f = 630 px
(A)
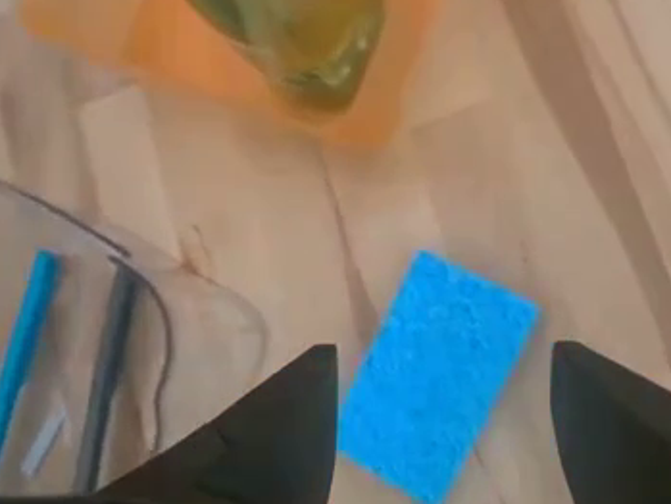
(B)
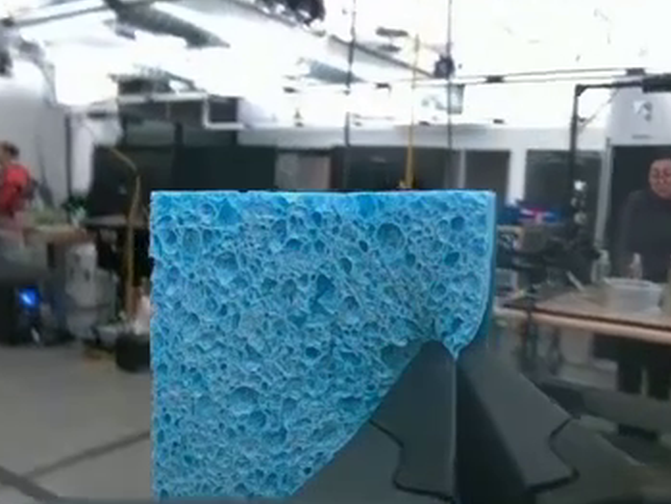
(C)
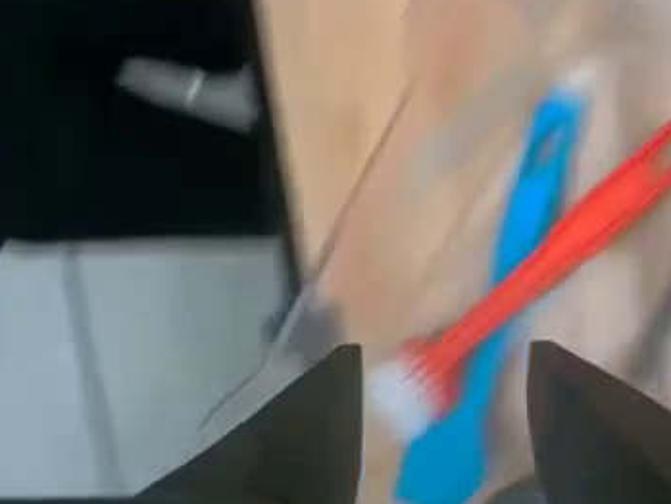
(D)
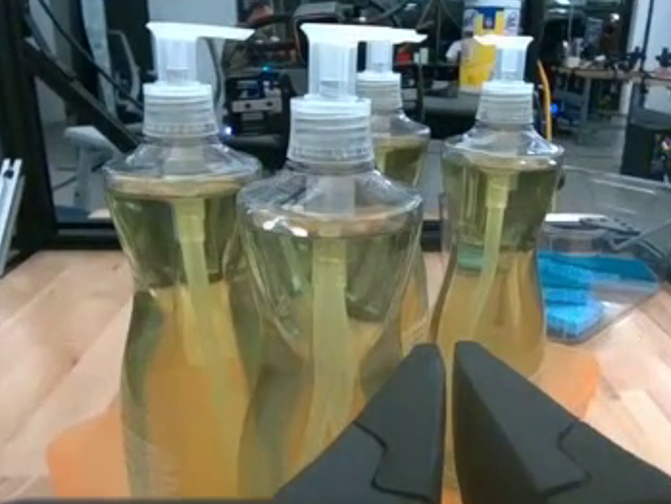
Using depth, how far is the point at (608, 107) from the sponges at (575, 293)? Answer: approx. 587.0 centimeters
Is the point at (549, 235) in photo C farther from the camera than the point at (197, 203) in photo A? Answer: no
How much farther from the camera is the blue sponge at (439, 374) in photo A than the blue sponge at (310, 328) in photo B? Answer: 17.3 centimeters
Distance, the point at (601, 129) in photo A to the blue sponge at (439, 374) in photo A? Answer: approx. 13.9 centimeters
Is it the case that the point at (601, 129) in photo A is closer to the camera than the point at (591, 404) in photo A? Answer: no
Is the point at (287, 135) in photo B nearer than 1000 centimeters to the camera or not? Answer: yes
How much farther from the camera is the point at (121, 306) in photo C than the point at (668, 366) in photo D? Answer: 148.0 centimeters
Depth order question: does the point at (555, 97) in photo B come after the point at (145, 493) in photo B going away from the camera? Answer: yes
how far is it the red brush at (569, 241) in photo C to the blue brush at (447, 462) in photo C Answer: approx. 12.7 centimeters
